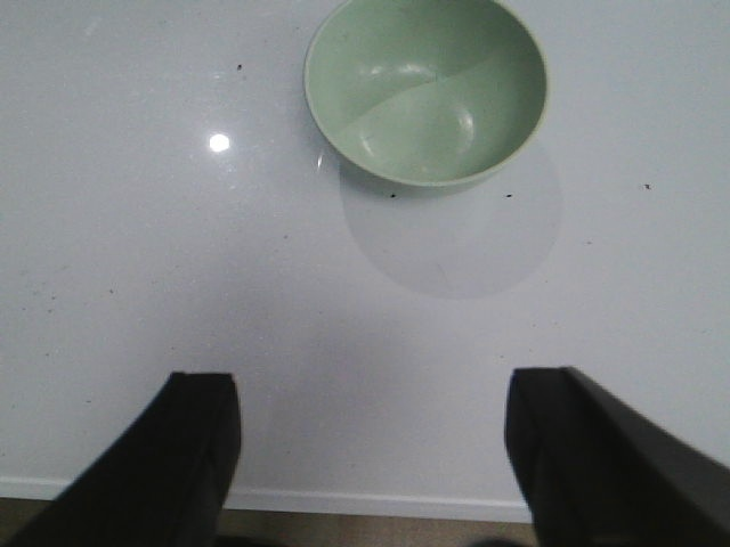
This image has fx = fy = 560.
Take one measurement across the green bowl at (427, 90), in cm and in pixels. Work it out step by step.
True size ~ 13.2 cm
Opposite edges: (306, 92), (545, 92)
Apparent size = 545 - 306 = 239 px
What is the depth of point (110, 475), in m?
0.08
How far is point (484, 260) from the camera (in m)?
0.34
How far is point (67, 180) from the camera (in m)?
0.35
